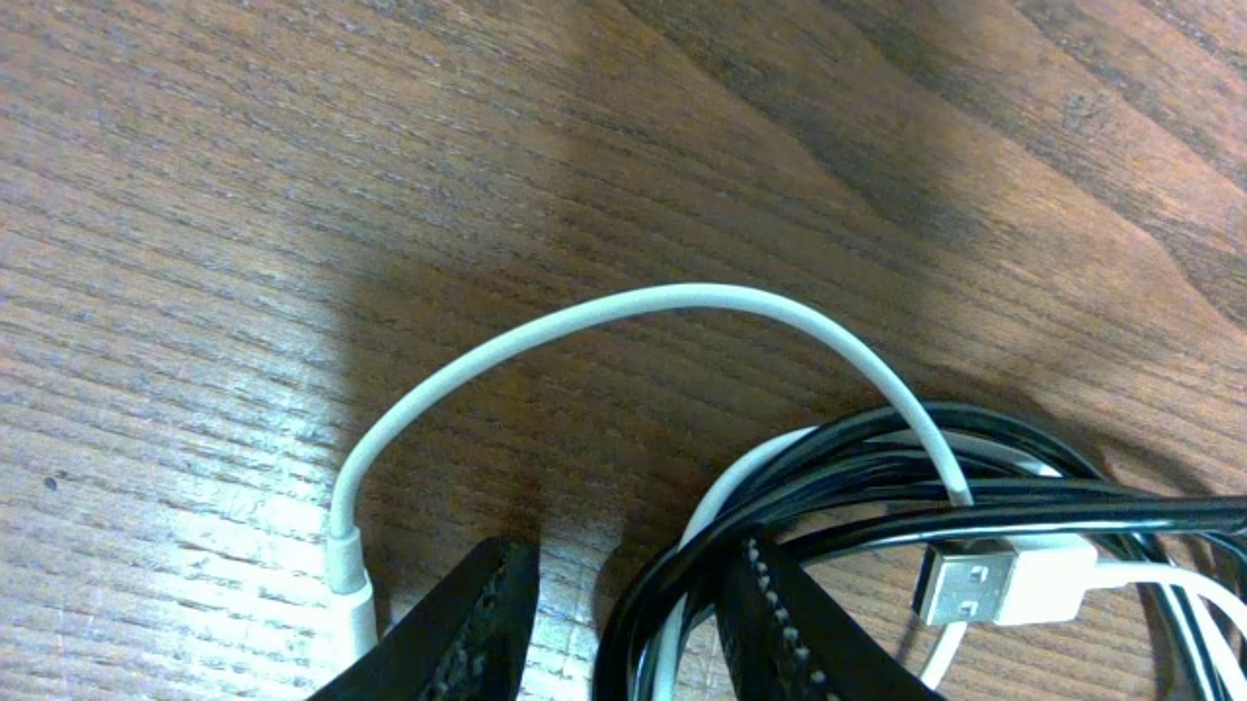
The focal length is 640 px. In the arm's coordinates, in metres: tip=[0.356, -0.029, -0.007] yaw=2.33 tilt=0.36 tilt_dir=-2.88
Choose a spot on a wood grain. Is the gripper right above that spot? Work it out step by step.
Wood grain: at (326, 184)
Spot straight below the gripper: (616, 556)
Error right in the image ≈ -0.040 m
Error up in the image ≈ 0.057 m
Image right, in the arm's axes = (cos(yaw), sin(yaw)) = (cos(2.33), sin(2.33)) = (-0.688, 0.725)
Image up, in the arm's axes = (-sin(yaw), cos(yaw)) = (-0.725, -0.688)
Move = error right × image right + error up × image up = -0.040 × (-0.688, 0.725) + 0.057 × (-0.725, -0.688) = (-0.014, -0.068) m
New position = tip + move = (0.356, -0.029) + (-0.014, -0.068) = (0.342, -0.097) m
Distance to move = √((-0.014)² + (-0.068)²) = 0.069 m
Lined up (within 0.02 m)? 0.069 ≥ 0.02, so no
